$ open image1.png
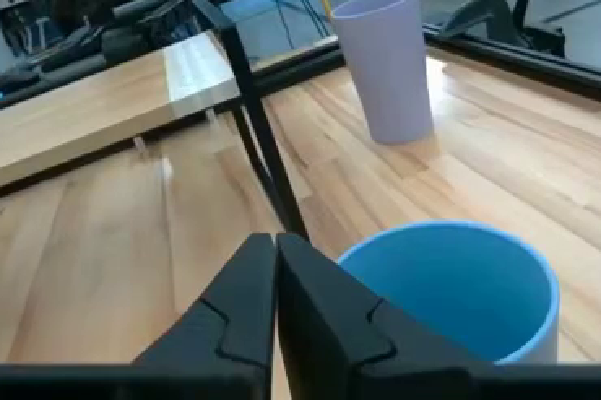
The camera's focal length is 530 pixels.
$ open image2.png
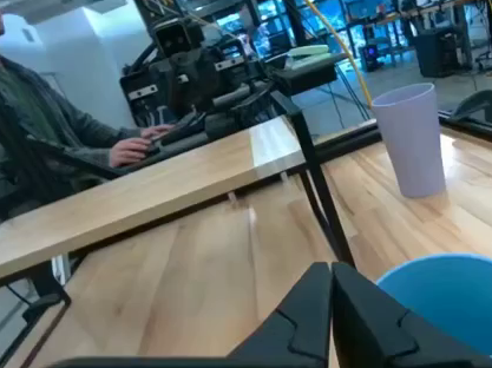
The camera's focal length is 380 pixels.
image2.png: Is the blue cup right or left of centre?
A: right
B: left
A

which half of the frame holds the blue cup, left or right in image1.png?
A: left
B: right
B

